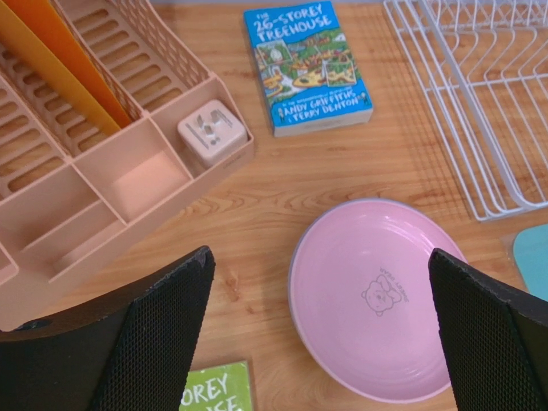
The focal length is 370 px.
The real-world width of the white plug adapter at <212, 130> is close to 6 cm.
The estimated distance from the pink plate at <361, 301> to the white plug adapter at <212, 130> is 24 cm.
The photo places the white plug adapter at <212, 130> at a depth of 39 cm.
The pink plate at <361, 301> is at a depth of 39 cm.
